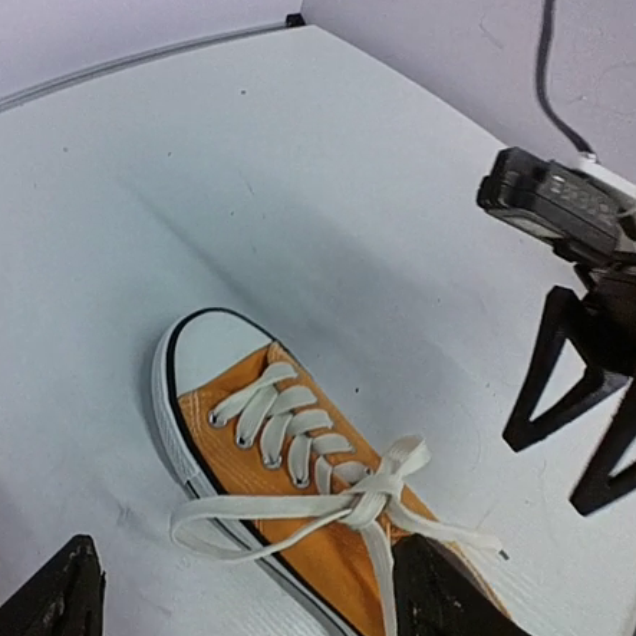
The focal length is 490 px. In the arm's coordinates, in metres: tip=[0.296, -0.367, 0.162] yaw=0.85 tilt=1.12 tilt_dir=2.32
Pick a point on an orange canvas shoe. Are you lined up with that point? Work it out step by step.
Orange canvas shoe: pixel (273, 463)
Where the gripper would land if lowered straight down: (191, 600)
Error right in the picture ~ 0.032 m
Error up in the picture ~ 0.064 m
Picture right, in the arm's axes = (cos(yaw), sin(yaw)) = (cos(0.85), sin(0.85)) = (0.660, 0.751)
Picture up, in the arm's axes = (-sin(yaw), cos(yaw)) = (-0.751, 0.660)
Move = error right * picture right + error up * picture up = 0.032 * (0.660, 0.751) + 0.064 * (-0.751, 0.660) = (-0.027, 0.066) m
New position = tip + move = (0.296, -0.367) + (-0.027, 0.066) = (0.269, -0.301) m
Length of the move = sqrt((-0.027)**2 + 0.066**2) = 0.071 m
Lined up (within 0.02 m)? 0.071 >= 0.02, so no
